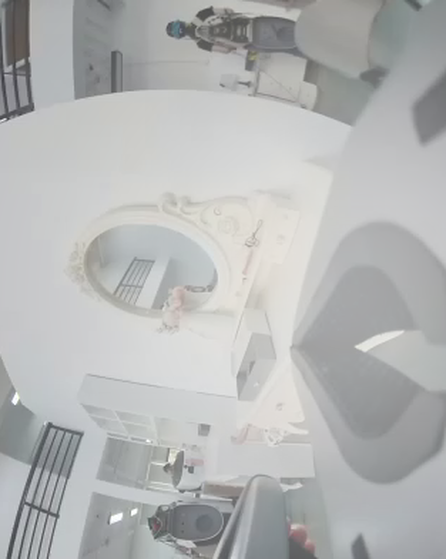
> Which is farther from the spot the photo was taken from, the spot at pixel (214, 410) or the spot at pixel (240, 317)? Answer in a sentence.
The spot at pixel (214, 410), it's more distant.
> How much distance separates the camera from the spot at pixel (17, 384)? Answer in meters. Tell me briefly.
1.63 metres from the camera.
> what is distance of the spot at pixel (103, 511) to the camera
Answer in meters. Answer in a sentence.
I'd say 1.83 metres.
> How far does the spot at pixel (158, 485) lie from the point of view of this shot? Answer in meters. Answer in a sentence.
I'd say 2.85 metres.
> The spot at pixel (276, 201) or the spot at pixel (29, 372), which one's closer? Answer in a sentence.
The spot at pixel (276, 201) sits closer.
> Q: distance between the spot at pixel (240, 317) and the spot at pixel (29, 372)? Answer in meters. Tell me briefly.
About 2.11 metres.
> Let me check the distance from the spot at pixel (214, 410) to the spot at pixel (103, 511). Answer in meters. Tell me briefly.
Best guess: 3.31 metres.
